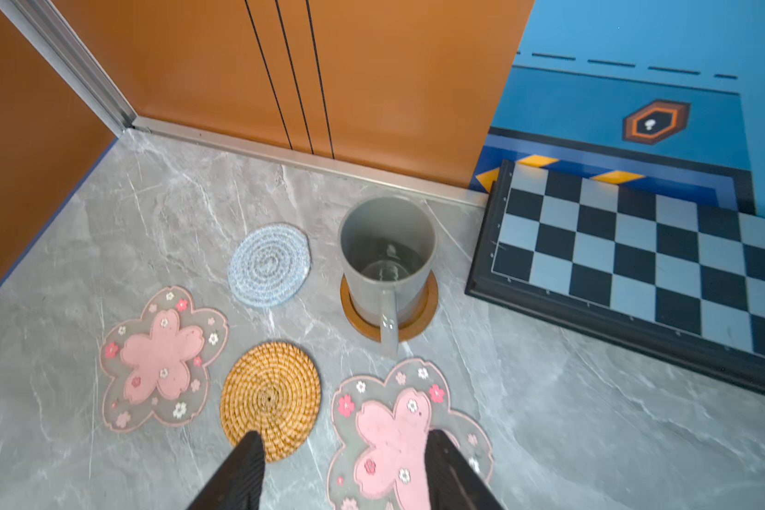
Prompt: Reading the photo left to right like a line of English text, do you come to the checkered board at [666, 275] after or before the photo's centre?
Response: After.

Prompt: If you cut the picture in two and binned the half without the checkered board at [666, 275], which half, right or left, did you bin?
Response: Left.

